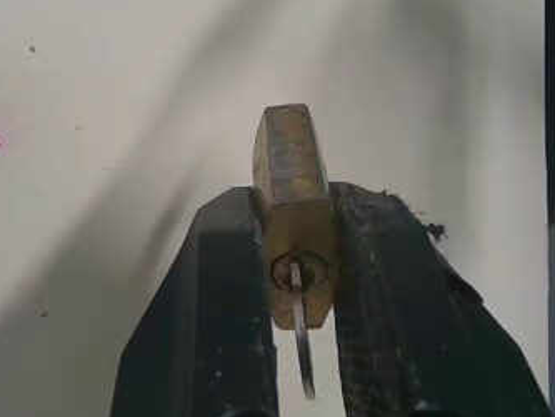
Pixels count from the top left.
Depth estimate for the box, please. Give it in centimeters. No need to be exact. No box in view
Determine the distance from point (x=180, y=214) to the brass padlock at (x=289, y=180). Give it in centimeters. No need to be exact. 7 cm
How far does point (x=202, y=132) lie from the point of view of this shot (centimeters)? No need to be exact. 17 cm
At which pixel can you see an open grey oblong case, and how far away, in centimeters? Can't see any open grey oblong case
